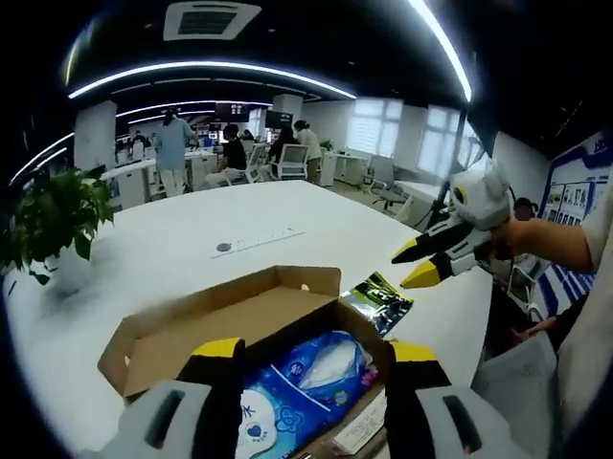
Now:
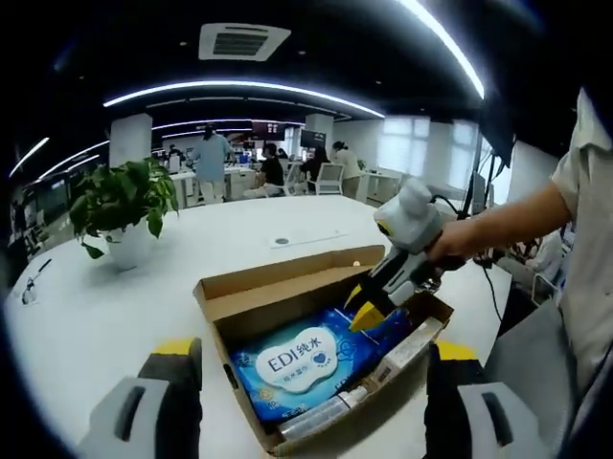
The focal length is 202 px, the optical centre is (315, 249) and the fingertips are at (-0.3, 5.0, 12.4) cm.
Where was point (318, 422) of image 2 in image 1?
out of view
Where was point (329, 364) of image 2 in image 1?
[265, 438]
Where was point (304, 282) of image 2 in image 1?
[238, 316]
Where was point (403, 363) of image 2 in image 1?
[356, 449]
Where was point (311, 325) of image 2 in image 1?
[244, 387]
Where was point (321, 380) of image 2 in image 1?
[259, 454]
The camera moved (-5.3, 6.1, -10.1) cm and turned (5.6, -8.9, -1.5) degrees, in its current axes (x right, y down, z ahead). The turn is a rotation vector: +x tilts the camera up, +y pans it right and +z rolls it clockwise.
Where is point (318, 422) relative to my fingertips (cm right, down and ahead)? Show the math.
Same point in image 1: out of view, so can't triangulate
Depth by eye ≈ 15.2 cm
Right of the camera ≈ 0.3 cm
Down from the camera ≈ 18.0 cm
From the fingertips = (right, down, depth) − fingertips = (0.3, 18.0, 15.2) − (-0.3, 5.0, 12.4) = (0.6, 13.0, 2.8) cm
Is that point where the fingertips would close? no
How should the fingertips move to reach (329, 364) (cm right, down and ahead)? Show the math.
Same point in image 1: (265, 438)
Lens distortion: too large to triangulate
Depth by eye ≈ 22.1 cm
Right of the camera ≈ 1.6 cm
Down from the camera ≈ 14.3 cm
From the fingertips = (right, down, depth) − fingertips = (1.6, 14.3, 22.1) − (-0.3, 5.0, 12.4) = (1.9, 9.3, 9.7) cm
Is that point where the fingertips would close? no
